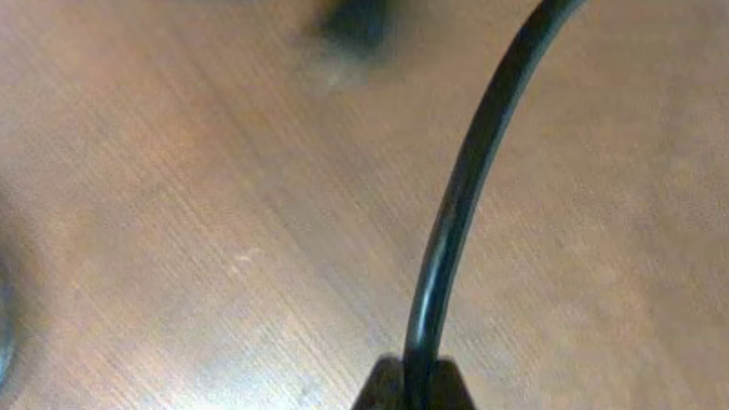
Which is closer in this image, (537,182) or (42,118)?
(42,118)

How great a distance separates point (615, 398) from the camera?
0.23m

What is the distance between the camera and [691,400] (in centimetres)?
23.5

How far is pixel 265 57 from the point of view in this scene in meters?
0.18

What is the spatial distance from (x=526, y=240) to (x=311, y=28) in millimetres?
103

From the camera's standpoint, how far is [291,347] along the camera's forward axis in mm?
208

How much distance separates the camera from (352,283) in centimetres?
20.4

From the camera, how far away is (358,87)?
18.6 cm

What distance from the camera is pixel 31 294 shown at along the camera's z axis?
0.633 ft

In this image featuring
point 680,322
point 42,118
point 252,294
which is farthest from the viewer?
point 680,322

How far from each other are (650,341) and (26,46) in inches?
9.30

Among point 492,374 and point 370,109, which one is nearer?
point 370,109

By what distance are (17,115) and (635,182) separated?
0.20 meters

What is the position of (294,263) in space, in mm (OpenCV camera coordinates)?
(-22, 19, 200)

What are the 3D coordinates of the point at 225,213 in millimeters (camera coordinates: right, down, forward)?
(-43, 2, 192)

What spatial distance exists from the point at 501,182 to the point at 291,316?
85mm

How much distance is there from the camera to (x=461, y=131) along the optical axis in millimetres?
193

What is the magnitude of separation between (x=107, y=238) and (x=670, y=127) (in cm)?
19.3

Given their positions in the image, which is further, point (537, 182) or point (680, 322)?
point (680, 322)

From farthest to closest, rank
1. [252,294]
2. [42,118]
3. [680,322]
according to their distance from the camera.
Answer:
1. [680,322]
2. [252,294]
3. [42,118]

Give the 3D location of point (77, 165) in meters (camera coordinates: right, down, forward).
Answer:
(-0.084, -0.012, 0.184)

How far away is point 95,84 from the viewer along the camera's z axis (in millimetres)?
178

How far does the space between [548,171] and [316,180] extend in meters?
0.08
